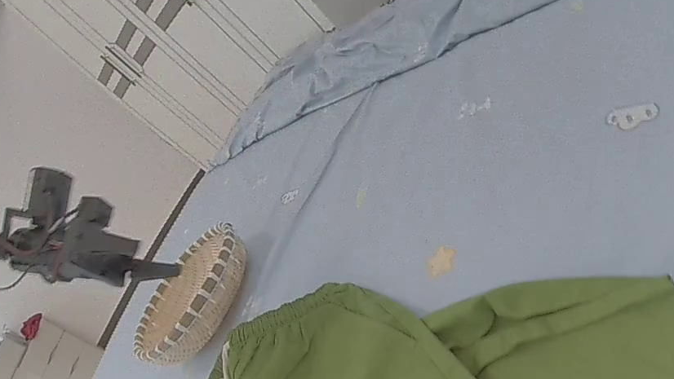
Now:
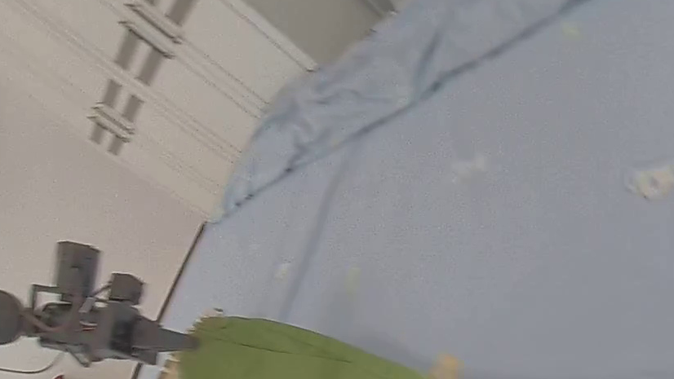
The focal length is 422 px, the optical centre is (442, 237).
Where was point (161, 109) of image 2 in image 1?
[174, 55]
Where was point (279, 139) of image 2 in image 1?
[294, 87]
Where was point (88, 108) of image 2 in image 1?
[100, 48]
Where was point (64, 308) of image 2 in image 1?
moved
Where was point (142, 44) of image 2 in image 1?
out of view
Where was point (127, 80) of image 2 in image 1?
[144, 23]
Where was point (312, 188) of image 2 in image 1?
[324, 129]
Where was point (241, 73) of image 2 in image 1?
[259, 27]
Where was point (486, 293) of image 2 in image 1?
[483, 200]
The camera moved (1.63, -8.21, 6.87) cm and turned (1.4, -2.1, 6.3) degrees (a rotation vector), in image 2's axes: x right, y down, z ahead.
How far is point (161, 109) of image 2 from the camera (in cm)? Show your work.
In image 1: (174, 55)
Lens distortion: too large to triangulate
Depth: about 163.4 cm
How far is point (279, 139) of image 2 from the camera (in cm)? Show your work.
In image 1: (294, 87)
Lens distortion: too large to triangulate
Depth: about 97.5 cm
